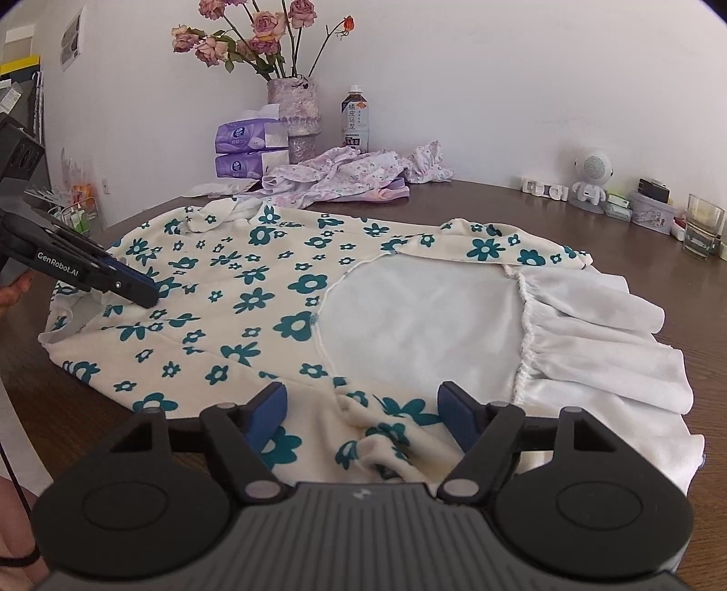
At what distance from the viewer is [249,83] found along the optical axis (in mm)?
775

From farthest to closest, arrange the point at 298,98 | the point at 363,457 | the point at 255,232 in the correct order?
the point at 298,98
the point at 255,232
the point at 363,457

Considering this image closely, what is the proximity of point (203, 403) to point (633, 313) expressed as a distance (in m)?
0.293

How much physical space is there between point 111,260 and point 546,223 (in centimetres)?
54.3

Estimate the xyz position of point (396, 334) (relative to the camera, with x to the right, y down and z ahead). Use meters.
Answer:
(0.021, 0.016, 0.213)

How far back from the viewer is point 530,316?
0.213m

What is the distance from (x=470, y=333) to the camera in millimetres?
211

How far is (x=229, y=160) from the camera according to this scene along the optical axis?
25.17 inches

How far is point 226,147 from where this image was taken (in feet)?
2.061

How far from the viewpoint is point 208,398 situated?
160 millimetres

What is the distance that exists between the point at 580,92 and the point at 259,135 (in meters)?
0.688

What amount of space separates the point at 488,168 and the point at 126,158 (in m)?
1.446

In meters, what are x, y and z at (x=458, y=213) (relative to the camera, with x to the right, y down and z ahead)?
(0.137, -0.136, 0.461)

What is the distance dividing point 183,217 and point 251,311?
0.794ft

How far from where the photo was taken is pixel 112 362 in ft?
0.592

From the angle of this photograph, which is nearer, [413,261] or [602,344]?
[602,344]

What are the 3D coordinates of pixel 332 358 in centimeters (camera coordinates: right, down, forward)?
(-1.7, 2.9, 19.2)

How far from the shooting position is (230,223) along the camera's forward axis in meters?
0.408

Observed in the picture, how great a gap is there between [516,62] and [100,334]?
0.821 metres

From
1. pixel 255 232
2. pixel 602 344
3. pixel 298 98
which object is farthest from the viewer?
pixel 298 98

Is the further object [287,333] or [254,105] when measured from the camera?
[254,105]

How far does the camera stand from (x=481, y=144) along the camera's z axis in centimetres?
65.1

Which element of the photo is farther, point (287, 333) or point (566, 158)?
point (566, 158)
